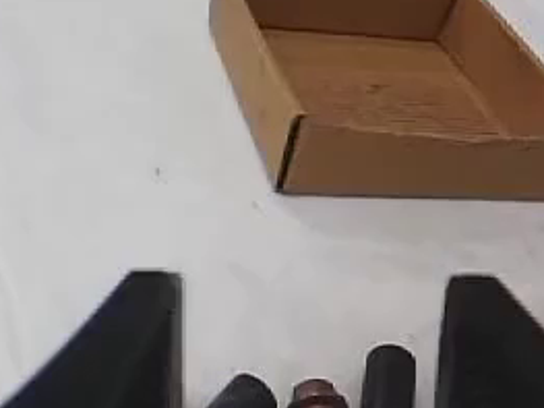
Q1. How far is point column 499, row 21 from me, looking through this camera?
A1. 54.4 cm

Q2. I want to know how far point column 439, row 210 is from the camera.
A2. 45.8 cm

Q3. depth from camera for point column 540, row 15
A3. 67.0 cm

